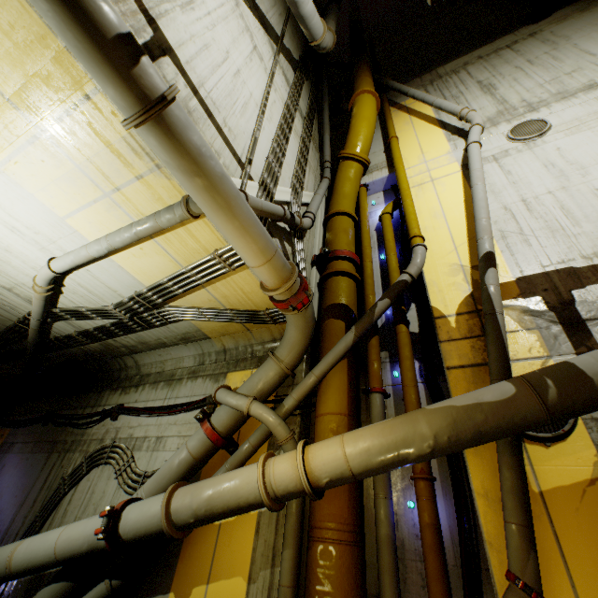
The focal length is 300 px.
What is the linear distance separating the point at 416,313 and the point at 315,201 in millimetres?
3558

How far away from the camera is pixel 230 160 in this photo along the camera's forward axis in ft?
15.4

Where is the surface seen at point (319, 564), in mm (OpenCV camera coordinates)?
(242, 3197, 3596)

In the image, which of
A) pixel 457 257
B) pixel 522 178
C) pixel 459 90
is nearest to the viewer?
pixel 457 257

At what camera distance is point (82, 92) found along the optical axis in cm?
312

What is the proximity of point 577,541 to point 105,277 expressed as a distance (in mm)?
7392

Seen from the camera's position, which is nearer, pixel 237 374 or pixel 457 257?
pixel 457 257

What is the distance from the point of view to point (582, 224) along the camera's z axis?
16.4 ft

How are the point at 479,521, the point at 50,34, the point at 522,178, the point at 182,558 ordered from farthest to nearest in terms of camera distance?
the point at 522,178
the point at 182,558
the point at 479,521
the point at 50,34

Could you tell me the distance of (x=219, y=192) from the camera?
10.9 feet

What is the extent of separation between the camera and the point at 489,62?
979 centimetres

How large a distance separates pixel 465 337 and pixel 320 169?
7321 millimetres

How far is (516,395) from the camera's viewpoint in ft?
9.60

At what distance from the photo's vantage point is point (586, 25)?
28.0ft

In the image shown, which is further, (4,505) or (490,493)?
(4,505)

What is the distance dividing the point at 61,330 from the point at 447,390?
8.53 m

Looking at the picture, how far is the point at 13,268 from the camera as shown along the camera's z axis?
18.2 ft

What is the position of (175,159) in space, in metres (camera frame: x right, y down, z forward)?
(-1.24, -1.40, 2.99)

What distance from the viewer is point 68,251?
5.04 m

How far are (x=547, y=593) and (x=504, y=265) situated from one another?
427 centimetres

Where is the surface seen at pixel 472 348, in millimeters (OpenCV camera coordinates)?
(2647, 763, 4566)

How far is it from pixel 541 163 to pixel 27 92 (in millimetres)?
8463

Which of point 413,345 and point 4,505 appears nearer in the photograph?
point 413,345
